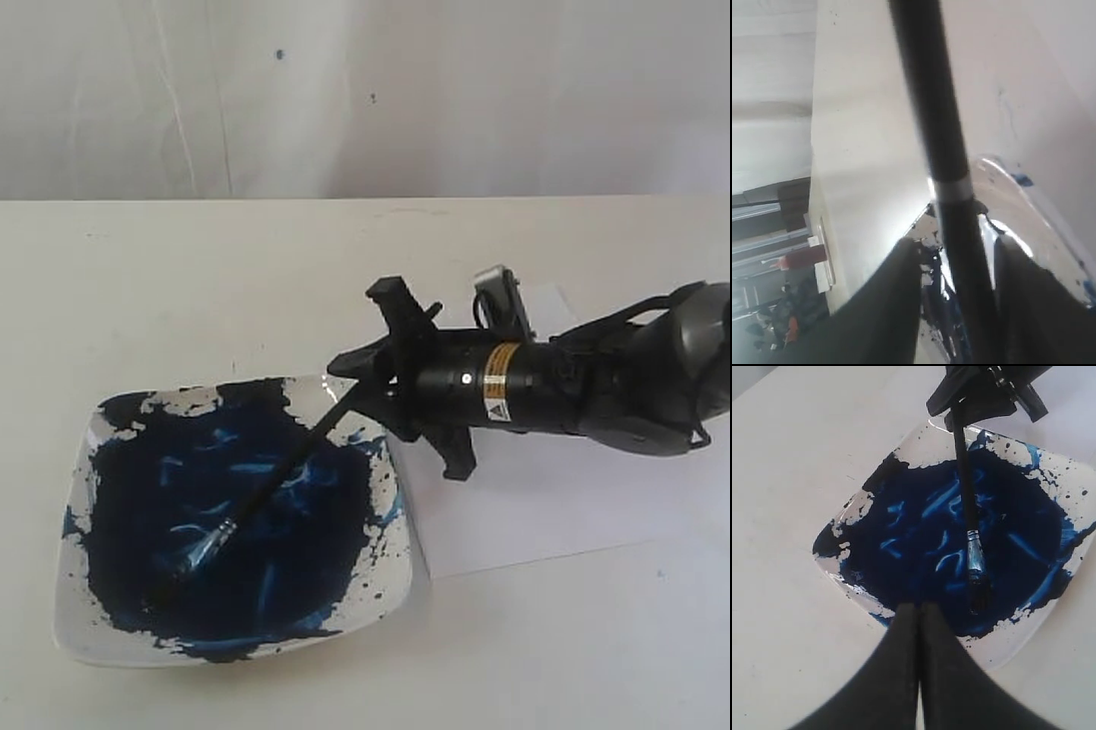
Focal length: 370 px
How much should the hand move in the plane perpendicular to the gripper's axis to point right at the brush at (942, 136)? Answer in m. -> Left by 0.003 meters, up by 0.051 meters.
